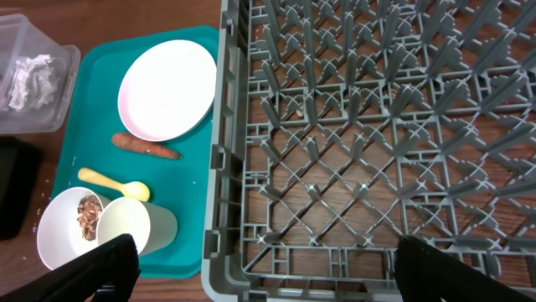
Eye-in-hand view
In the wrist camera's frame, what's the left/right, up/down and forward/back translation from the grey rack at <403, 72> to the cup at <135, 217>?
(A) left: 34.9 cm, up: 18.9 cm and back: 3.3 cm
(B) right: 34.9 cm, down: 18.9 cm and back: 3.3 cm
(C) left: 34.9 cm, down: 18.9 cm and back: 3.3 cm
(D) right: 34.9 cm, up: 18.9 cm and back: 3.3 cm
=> (C) left: 34.9 cm, down: 18.9 cm and back: 3.3 cm
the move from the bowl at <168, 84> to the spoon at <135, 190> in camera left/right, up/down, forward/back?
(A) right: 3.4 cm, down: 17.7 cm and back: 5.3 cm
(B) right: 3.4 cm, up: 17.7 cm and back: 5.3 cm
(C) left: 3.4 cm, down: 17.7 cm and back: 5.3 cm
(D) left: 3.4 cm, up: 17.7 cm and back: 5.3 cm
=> (C) left: 3.4 cm, down: 17.7 cm and back: 5.3 cm
